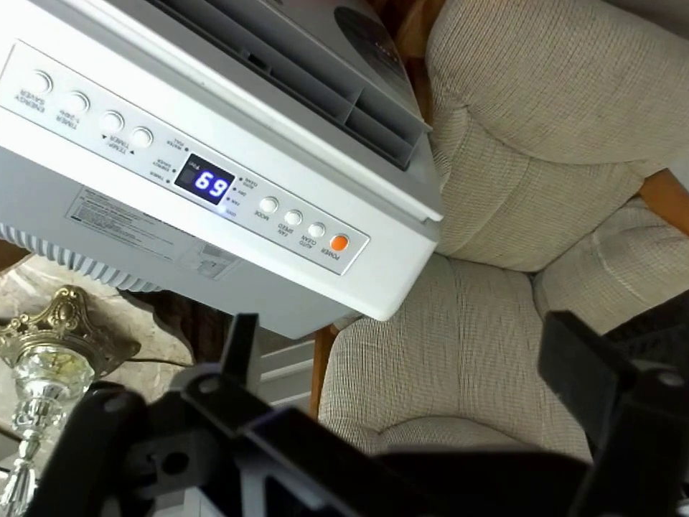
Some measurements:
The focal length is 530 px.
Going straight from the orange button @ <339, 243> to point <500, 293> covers 703 millimetres.
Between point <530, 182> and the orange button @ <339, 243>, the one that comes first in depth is the orange button @ <339, 243>.
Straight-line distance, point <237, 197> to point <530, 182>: 694 millimetres.
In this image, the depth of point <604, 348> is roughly 136 millimetres.
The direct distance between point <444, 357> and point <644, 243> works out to 400 millimetres.
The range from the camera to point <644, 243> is 971 millimetres.
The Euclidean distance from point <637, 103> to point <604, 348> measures 907 millimetres.
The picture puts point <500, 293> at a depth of 1106 millimetres.
